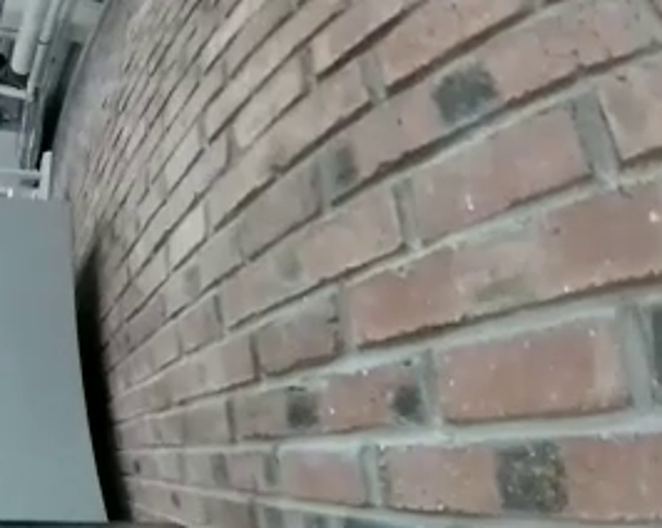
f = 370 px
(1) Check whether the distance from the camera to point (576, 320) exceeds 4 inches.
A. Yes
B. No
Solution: A
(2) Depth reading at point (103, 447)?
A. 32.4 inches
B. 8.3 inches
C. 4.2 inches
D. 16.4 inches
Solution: A
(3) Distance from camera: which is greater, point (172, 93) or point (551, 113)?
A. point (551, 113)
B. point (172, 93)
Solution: B
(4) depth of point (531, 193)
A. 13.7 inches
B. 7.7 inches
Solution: B
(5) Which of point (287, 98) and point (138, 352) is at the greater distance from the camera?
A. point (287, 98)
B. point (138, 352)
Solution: B
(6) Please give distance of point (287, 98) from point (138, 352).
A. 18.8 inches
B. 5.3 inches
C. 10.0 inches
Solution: A
